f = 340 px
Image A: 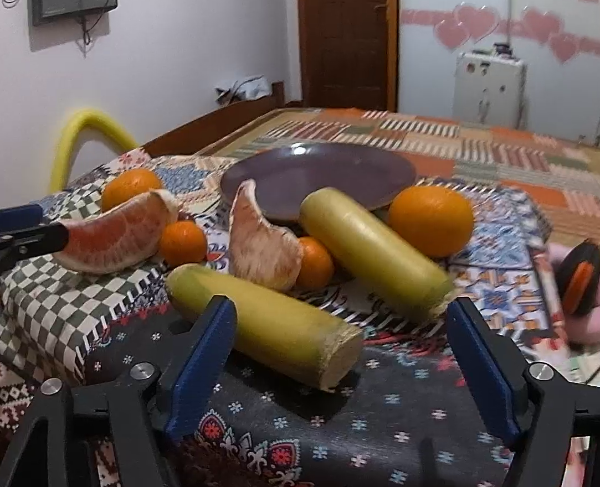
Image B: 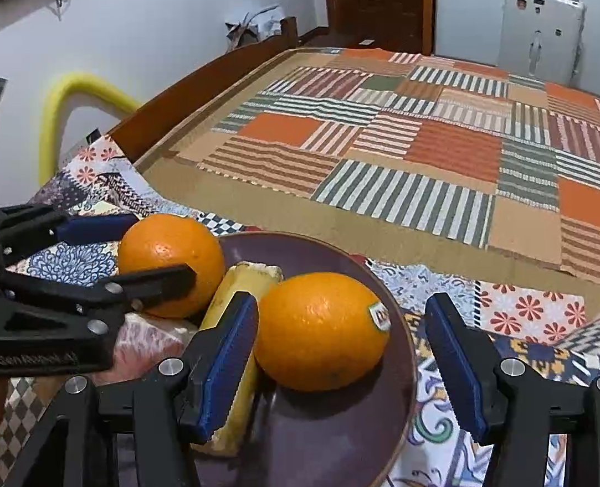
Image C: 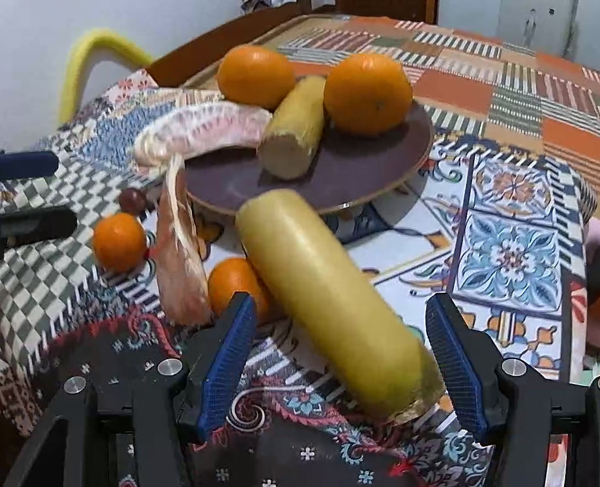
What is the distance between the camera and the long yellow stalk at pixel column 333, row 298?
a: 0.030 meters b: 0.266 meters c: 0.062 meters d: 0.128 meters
d: 0.128 meters
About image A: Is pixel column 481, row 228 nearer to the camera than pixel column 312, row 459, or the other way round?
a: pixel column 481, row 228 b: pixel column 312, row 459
b: pixel column 312, row 459
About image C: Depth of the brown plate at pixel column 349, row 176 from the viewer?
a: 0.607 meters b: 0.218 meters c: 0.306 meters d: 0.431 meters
b: 0.218 meters
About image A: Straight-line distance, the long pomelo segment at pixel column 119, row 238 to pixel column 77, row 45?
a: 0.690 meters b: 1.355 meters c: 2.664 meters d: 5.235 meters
b: 1.355 meters
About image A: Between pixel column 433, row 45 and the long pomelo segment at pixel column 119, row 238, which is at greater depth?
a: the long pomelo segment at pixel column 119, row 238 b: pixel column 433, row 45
b: pixel column 433, row 45
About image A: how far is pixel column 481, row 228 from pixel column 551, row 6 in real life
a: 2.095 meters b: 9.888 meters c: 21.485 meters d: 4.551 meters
a: 2.095 meters
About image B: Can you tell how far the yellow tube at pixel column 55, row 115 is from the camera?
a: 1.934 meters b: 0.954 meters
b: 0.954 meters
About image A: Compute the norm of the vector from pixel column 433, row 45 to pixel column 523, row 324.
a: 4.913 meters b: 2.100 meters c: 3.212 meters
b: 2.100 meters
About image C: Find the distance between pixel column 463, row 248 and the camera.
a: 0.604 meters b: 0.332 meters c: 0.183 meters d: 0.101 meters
c: 0.183 meters
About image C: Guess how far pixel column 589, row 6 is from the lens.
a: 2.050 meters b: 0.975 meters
b: 0.975 meters
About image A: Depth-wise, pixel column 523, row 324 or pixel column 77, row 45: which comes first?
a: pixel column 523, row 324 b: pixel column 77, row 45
a: pixel column 523, row 324
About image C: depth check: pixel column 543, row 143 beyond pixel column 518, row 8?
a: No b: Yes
a: No
